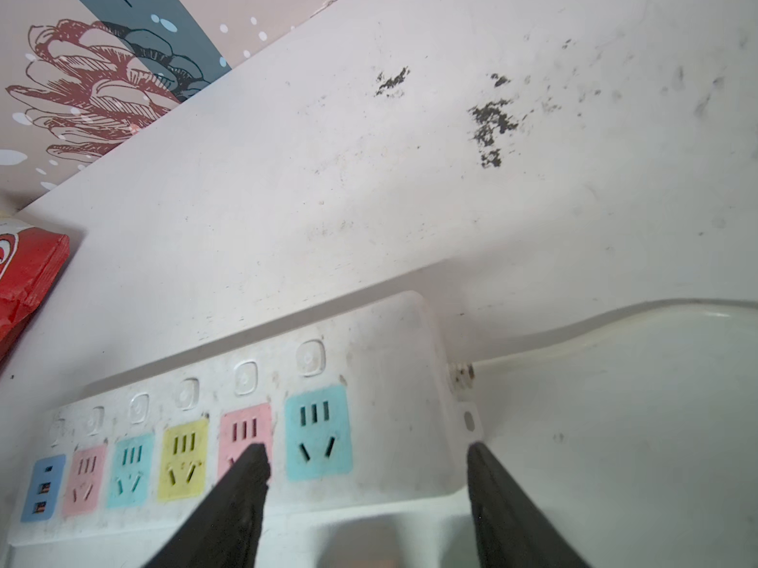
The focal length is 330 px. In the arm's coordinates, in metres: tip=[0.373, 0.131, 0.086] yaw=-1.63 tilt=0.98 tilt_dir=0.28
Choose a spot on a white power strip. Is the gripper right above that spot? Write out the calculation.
White power strip: at (337, 391)
Going straight down, the gripper lands at: (411, 451)
Error right in the picture ~ -0.034 m
Error up in the picture ~ 0.022 m
Picture right, in the arm's axes = (cos(yaw), sin(yaw)) = (cos(-1.63), sin(-1.63)) = (-0.059, -0.998)
Picture up, in the arm's axes = (-sin(yaw), cos(yaw)) = (0.998, -0.059)
Move = error right * picture right + error up * picture up = -0.034 * (-0.059, -0.998) + 0.022 * (0.998, -0.059) = (0.024, 0.033) m
Goal = tip + move = (0.373, 0.131) + (0.024, 0.033) = (0.397, 0.164) m
Distance to move = sqrt(0.024**2 + 0.033**2) = 0.041 m
Lined up (within 0.02 m)? 0.041 >= 0.02, so no
